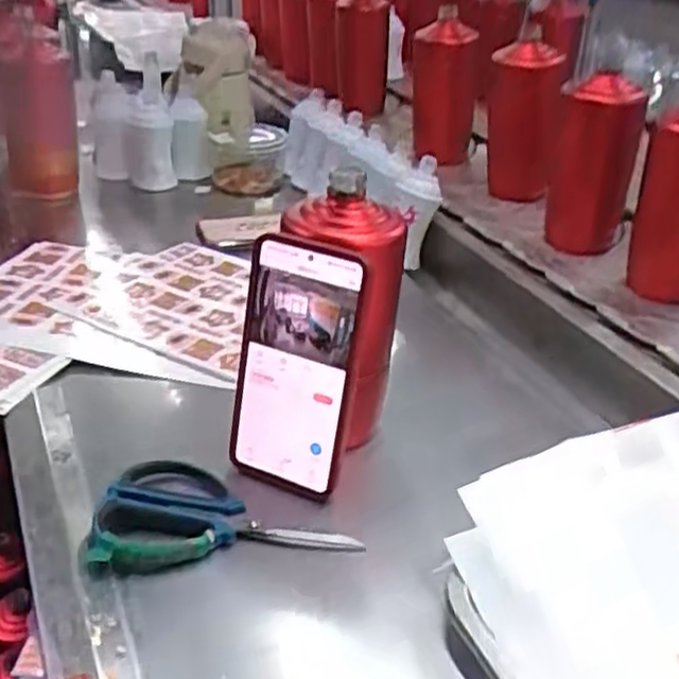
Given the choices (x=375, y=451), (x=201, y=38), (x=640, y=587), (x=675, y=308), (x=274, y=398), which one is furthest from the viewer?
(x=201, y=38)

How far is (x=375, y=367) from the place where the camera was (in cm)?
54.4

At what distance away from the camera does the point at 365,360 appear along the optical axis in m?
0.528

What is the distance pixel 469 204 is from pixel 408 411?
0.462m

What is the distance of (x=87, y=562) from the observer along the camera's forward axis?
0.466 m

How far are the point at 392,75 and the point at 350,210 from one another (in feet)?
3.561

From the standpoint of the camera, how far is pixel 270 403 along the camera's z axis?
0.534 m

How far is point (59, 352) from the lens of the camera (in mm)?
670

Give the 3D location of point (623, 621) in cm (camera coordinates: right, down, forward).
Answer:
(15.8, 15.7, 44.0)

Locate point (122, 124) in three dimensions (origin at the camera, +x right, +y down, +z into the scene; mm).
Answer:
(-301, -298, 1111)

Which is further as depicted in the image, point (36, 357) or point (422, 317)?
point (422, 317)

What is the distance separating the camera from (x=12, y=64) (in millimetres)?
1093

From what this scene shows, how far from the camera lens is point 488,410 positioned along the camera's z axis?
65.3 cm

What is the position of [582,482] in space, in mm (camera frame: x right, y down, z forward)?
(159, 93, 517)

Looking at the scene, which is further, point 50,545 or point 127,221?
point 127,221

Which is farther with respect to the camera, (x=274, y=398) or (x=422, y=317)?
(x=422, y=317)

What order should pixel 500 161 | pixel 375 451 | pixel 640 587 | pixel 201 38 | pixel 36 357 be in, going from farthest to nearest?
pixel 201 38, pixel 500 161, pixel 36 357, pixel 375 451, pixel 640 587

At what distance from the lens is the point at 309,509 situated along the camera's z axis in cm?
52.9

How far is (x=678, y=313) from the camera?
2.511ft

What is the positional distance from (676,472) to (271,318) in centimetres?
29.1

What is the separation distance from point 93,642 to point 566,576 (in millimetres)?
266

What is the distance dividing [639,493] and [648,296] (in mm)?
331

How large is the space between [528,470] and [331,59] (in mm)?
1222
